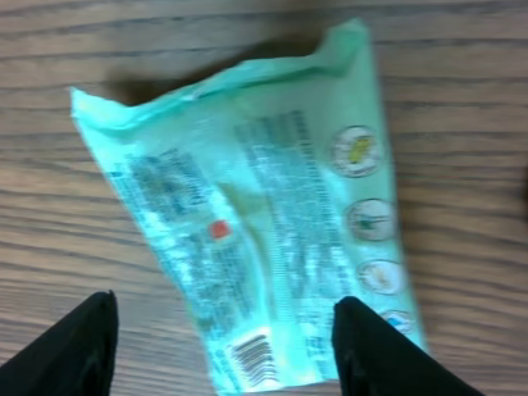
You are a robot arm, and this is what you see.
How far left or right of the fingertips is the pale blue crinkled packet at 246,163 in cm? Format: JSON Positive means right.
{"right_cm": 0.4}

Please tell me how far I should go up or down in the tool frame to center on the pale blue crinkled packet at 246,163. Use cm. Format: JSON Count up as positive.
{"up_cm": 2.5}

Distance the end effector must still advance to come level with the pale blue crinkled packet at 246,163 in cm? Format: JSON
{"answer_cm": 3.0}

